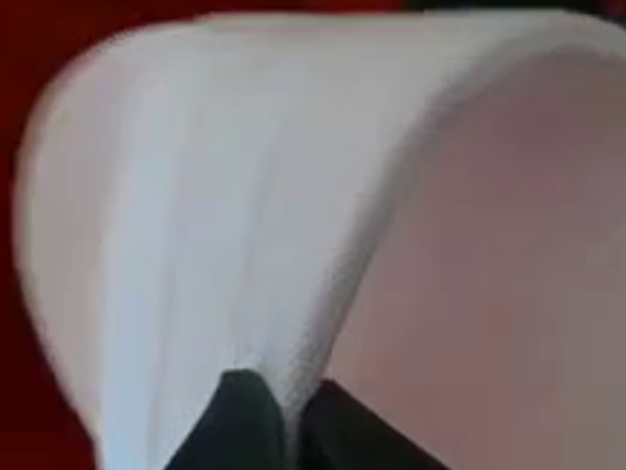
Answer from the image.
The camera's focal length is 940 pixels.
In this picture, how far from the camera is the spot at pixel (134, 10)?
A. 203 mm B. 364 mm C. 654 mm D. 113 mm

B. 364 mm

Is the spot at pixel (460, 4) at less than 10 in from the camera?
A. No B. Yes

A. No

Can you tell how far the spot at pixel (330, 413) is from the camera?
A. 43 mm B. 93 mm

B. 93 mm

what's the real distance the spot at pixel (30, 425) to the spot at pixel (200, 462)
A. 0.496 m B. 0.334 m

B. 0.334 m

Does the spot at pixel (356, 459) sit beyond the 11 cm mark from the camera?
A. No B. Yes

A. No

